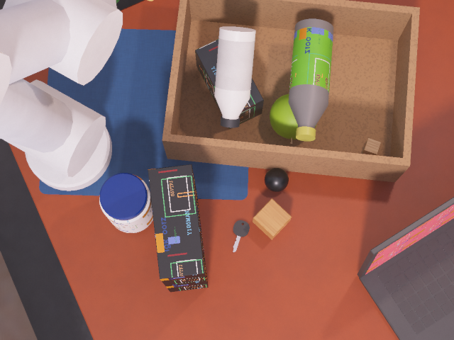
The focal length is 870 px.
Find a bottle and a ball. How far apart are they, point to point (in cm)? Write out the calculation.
Bottle: pixel (310, 74), depth ≈ 132.9 cm
Ball: pixel (276, 179), depth ≈ 139.5 cm
Offset across the image ≈ 16.9 cm
Depth offset = 139.5 - 132.9 = 6.6 cm
Total distance = √(offset across the image² + depth offset²) = √(16.9² + 6.6²) = 18.1 cm
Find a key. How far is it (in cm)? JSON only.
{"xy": [240, 231], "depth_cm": 141.2}
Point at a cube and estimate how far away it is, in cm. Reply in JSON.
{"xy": [371, 146], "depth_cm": 142.1}
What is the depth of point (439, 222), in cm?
132.4
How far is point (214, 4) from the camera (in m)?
1.418
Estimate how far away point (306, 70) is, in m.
1.332
